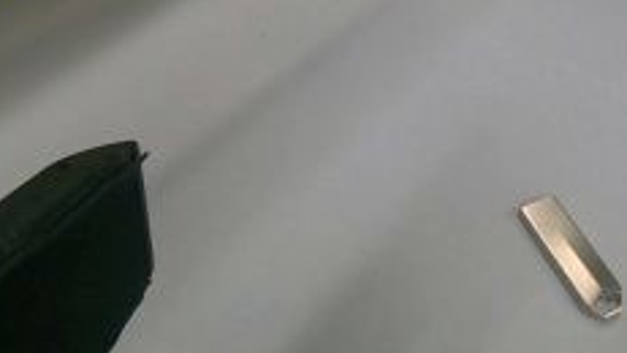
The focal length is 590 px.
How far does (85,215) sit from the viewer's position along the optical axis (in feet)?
0.249

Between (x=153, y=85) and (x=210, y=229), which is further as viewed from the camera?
(x=153, y=85)

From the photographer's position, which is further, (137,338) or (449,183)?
(449,183)

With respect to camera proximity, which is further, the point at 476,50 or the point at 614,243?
the point at 476,50

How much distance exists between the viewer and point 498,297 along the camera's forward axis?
6.40 inches

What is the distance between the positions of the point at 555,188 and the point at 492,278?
0.038 meters

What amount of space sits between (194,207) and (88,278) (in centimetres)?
10.5

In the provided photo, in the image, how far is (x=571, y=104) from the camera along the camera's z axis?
0.648ft

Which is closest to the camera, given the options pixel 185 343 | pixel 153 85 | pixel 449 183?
pixel 185 343

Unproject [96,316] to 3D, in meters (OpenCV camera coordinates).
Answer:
(-0.027, 0.017, 0.079)

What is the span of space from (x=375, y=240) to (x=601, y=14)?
135 millimetres

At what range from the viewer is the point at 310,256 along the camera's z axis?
172 millimetres

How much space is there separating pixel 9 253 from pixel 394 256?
4.73 inches

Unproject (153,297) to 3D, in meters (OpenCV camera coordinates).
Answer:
(-0.043, 0.032, 0.167)

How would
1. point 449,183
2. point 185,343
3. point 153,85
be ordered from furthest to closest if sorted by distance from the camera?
1. point 153,85
2. point 449,183
3. point 185,343

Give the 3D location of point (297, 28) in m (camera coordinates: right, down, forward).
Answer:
(-0.006, -0.056, 0.221)

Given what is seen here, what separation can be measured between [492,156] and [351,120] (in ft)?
0.157

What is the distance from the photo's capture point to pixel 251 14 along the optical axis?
0.740 feet

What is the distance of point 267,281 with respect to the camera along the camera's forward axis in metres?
0.168

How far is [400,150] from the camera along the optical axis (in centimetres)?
19.0

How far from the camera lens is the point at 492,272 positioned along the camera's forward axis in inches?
6.55

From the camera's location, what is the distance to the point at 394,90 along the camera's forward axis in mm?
203

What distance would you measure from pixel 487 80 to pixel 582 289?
0.081 meters
